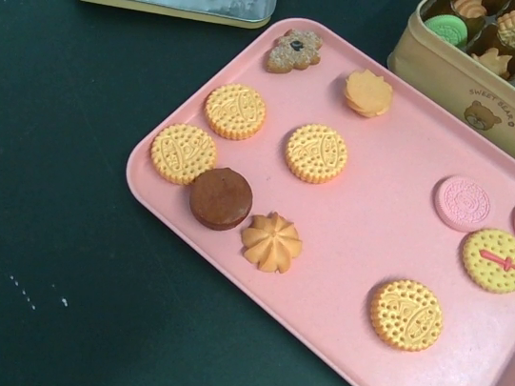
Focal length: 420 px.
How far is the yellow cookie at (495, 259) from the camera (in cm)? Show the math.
Real size ≈ 4.7 cm
Edge pixels: (495, 230), (495, 293)
Apparent size = 293 - 230 = 63 px
Distance = focal length · real size / apparent size = 420 · 4.7 / 63 = 31.3 cm
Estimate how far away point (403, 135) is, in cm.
33.4
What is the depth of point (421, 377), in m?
0.274
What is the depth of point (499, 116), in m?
0.314
